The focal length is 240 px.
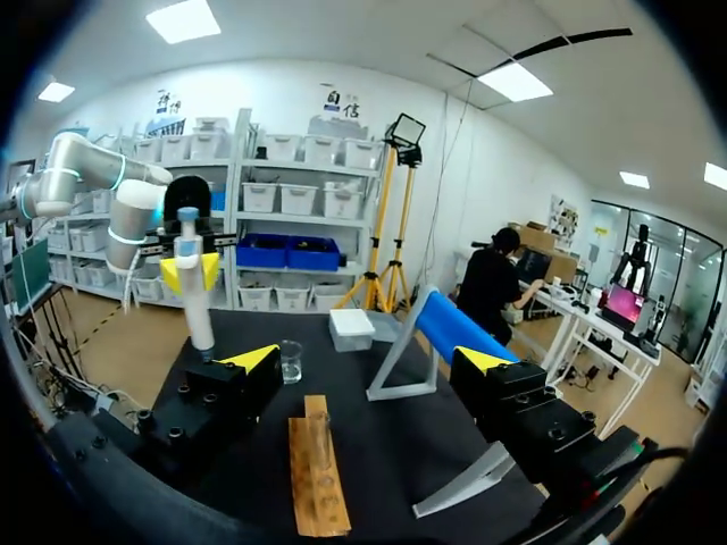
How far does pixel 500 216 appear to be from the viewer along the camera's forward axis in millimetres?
2911

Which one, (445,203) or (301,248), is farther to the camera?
(445,203)

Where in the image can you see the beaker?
(292, 360)

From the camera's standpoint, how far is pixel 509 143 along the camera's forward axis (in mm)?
2624

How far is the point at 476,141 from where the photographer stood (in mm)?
2497

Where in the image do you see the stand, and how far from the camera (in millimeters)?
(404, 392), 481 millimeters

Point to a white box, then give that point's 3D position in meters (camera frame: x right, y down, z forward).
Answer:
(351, 328), at (-0.046, 0.166, 0.626)

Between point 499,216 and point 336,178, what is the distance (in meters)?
2.239

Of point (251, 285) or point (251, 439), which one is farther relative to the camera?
point (251, 285)

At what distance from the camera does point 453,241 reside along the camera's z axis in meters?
2.809

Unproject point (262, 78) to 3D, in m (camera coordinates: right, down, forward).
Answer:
(-1.075, -1.908, 1.704)

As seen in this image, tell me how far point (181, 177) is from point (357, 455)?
49.5 cm

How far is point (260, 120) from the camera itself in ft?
6.113

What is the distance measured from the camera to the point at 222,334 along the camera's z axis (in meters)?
0.579

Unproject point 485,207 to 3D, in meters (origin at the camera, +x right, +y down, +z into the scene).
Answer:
(1.523, -0.771, 2.800)

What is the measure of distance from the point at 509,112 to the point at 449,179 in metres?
1.331

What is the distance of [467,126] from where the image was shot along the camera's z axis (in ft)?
7.906

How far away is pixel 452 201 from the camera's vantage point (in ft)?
8.682

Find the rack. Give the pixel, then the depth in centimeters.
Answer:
(315,466), 22.6 centimeters

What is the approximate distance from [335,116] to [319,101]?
0.237m

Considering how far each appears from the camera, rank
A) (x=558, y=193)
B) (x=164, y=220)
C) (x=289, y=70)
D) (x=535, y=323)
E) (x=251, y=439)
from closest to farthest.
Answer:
(x=164, y=220)
(x=251, y=439)
(x=289, y=70)
(x=535, y=323)
(x=558, y=193)
